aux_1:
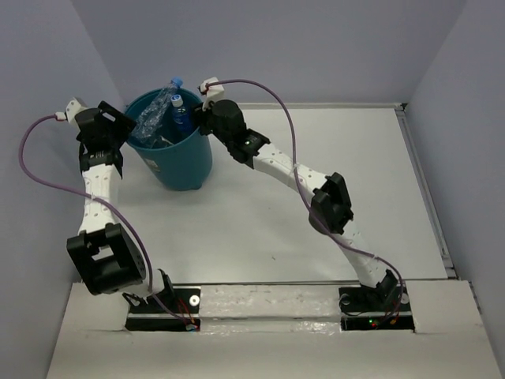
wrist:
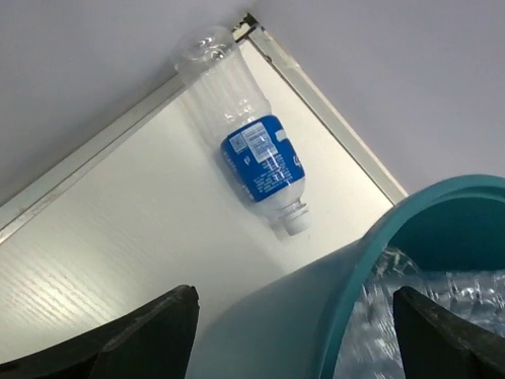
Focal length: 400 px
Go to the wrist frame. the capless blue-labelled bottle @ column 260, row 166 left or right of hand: left
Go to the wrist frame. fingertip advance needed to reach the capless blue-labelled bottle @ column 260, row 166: 0.21 m
